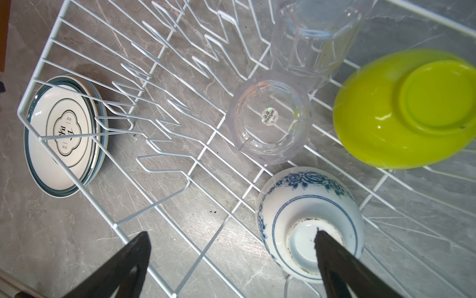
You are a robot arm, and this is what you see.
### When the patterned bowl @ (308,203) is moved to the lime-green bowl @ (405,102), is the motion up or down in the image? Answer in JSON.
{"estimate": "up"}

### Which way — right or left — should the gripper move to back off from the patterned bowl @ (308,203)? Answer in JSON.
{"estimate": "left"}

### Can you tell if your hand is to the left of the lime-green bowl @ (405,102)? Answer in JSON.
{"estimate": true}

